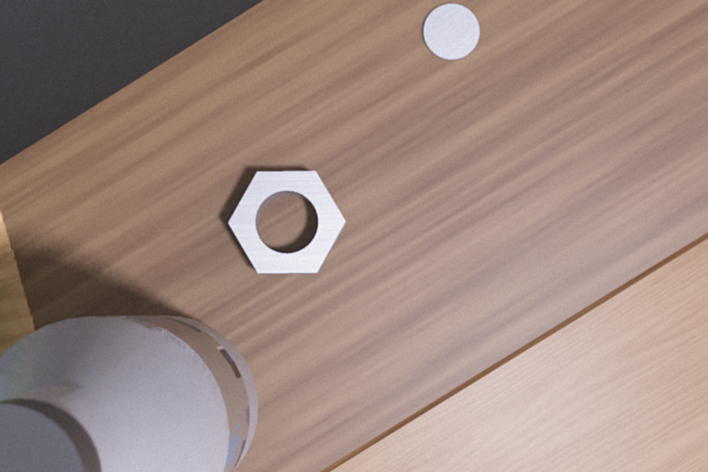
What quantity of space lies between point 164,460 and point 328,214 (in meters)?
0.164

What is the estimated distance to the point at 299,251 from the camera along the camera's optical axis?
0.480 metres

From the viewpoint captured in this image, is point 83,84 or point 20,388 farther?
point 83,84

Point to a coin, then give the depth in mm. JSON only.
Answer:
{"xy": [451, 32], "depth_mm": 499}

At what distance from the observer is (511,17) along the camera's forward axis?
501 millimetres

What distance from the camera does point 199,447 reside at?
0.346 metres

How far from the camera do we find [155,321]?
1.310 ft

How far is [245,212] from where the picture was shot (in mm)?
481

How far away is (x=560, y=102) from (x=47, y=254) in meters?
0.176

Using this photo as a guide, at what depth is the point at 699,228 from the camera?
497 millimetres

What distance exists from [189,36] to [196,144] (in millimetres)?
36

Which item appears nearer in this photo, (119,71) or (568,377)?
(119,71)

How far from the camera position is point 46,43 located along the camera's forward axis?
1.312 feet

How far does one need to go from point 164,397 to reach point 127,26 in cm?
13.6

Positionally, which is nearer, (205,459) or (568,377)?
(205,459)

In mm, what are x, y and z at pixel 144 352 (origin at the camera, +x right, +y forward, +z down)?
(-48, 346, 27)

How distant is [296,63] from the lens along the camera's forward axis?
19.70 inches

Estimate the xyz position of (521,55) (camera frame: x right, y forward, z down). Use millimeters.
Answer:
(55, 500, -59)
